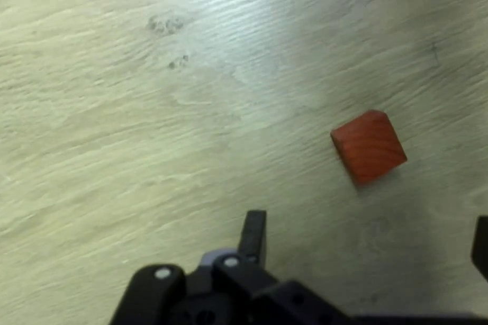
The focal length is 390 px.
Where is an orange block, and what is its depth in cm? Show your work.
Pixel: (365, 139)
Endpoints: (354, 119), (384, 173)
Span in pixels = √((384 − 354)² + (173 − 119)²) = 62 px
Physical span ≈ 4.6 cm
Distance from the camera = focal length × physical span ÷ span in pixels = 390 × 4.6 ÷ 62 = 28.9 cm
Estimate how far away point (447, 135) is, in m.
0.314
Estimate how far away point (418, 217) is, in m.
0.330
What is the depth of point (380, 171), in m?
0.280
